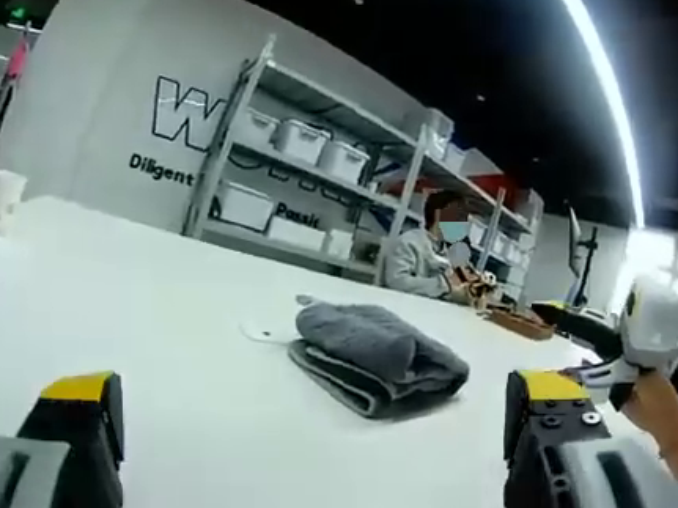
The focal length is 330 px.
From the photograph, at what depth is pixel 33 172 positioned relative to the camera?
4.932 feet

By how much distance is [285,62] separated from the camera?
99.76 inches

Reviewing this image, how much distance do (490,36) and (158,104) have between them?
268.3cm

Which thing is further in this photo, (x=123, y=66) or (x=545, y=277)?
(x=545, y=277)

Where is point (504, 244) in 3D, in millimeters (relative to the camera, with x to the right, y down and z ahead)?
(2121, -92, 3890)

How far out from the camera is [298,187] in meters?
2.871

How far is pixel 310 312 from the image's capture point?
0.402 metres

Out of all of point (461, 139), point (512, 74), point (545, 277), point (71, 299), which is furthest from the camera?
point (545, 277)

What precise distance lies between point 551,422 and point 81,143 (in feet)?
8.552

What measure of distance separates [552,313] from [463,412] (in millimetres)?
160

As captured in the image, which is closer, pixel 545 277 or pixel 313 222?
pixel 313 222

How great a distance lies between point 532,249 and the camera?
4744 mm

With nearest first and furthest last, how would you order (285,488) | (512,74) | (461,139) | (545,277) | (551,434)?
(551,434), (285,488), (512,74), (461,139), (545,277)

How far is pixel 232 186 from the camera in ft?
7.107

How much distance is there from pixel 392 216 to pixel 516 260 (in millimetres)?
2185

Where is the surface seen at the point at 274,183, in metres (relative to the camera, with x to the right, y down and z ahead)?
(-0.545, -0.599, 2.739)

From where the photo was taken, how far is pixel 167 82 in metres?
2.041

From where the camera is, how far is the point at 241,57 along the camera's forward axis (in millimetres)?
2313

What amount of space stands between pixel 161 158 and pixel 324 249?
1.508 metres

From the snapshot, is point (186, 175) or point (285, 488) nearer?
point (285, 488)

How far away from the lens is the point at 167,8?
1.820 m

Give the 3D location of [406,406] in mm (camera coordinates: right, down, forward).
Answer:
(77, 169, 336)

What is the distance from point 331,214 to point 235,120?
58.02 inches
